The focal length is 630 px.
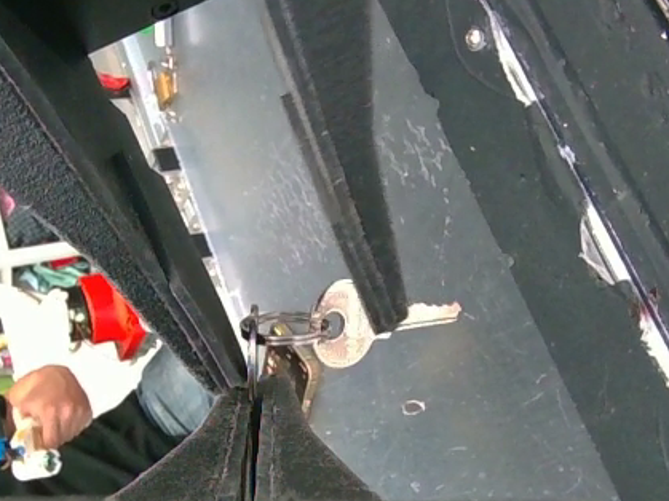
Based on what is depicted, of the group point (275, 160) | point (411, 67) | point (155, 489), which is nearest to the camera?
point (155, 489)

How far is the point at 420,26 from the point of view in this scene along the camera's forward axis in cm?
37.6

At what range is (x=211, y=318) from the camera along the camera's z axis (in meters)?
0.11

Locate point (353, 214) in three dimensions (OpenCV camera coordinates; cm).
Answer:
(0.3, -0.5, 10.0)

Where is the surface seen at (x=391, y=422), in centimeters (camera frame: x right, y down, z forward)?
(4.4, 13.1, 47.2)

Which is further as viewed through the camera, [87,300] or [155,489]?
[87,300]

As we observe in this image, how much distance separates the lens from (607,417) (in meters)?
0.32

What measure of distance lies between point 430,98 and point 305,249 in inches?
7.65

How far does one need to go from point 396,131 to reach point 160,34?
378mm

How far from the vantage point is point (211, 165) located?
0.67 meters

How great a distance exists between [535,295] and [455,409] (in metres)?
0.11

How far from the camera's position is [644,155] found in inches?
11.16

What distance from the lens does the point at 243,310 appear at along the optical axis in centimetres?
66.8

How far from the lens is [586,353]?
0.32 meters

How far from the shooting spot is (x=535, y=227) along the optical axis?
0.33 metres

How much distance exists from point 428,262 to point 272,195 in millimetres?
205

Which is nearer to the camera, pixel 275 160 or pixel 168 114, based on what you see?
pixel 275 160

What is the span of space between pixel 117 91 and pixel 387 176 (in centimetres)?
56.4

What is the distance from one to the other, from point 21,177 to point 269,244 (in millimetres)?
506

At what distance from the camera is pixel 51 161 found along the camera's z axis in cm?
8.5

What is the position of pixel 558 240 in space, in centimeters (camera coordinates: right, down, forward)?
(11.2, -0.5, 32.3)

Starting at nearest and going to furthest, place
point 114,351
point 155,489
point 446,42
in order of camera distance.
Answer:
point 155,489
point 446,42
point 114,351

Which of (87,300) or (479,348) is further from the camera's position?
(87,300)
